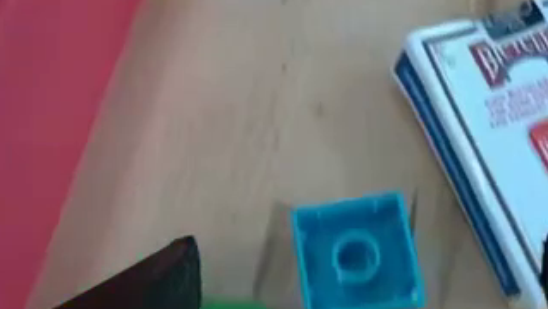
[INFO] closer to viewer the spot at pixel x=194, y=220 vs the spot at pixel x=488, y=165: The spot at pixel x=488, y=165.
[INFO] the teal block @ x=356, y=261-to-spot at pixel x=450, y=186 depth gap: 2.3 centimeters.
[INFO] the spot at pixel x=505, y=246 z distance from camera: 14.8 centimeters.
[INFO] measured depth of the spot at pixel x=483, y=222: 15.7 centimeters.
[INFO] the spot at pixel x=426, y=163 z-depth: 18.0 centimeters.
